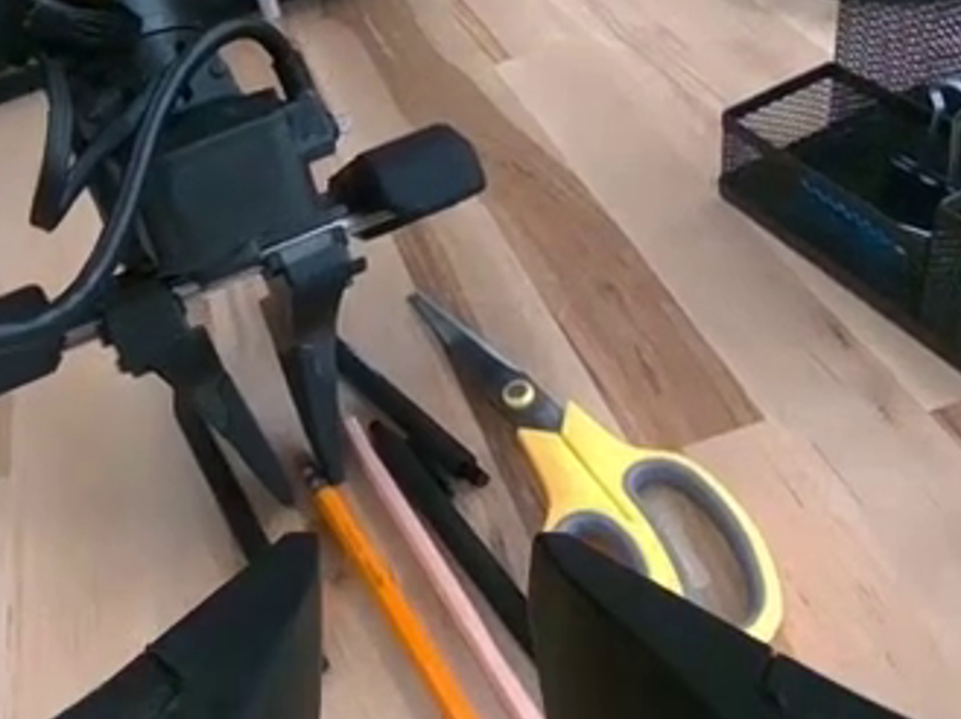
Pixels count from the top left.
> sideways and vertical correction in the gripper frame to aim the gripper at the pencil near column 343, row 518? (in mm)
12 millimeters to the left and 91 millimeters down
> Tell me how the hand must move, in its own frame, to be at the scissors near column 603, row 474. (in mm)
68 millimeters to the right, 68 millimeters down and 173 millimeters forward
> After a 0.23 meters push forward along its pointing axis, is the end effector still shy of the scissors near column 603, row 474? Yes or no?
no
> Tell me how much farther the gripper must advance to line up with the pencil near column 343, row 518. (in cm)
18.9 centimeters
